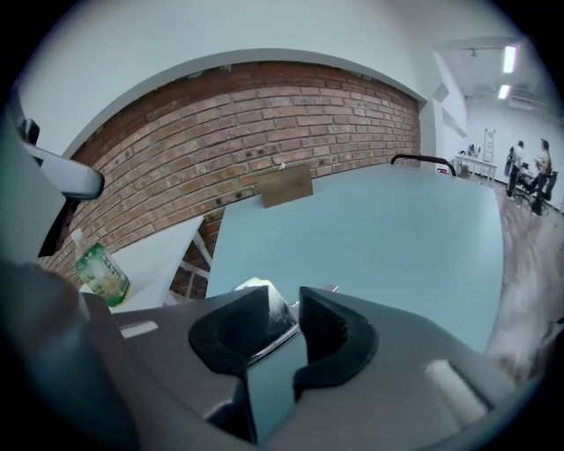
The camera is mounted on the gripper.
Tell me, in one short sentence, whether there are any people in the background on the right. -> Yes, there are people in the background on the right.
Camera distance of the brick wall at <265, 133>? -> 56.3 cm.
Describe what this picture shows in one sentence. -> A wide-angle view past a dark gripper shows a pale blue tabletop in front of an arched brick wall, with people in a bright room in the background at the right.
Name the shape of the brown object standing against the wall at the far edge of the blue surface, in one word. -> Rectangular
